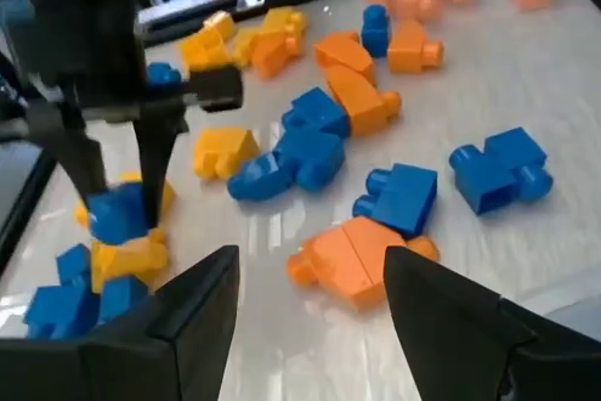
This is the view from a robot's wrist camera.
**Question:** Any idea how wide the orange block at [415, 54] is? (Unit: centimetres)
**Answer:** Just about 5.8 cm.

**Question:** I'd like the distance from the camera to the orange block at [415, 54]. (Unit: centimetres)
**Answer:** Close to 44.3 cm.

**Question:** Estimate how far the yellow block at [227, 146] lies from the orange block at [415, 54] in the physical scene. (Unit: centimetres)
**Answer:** Close to 23.7 cm.

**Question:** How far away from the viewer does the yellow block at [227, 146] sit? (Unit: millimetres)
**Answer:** Around 441 mm.

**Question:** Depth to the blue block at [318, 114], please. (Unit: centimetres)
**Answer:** Depth: 42.5 cm.

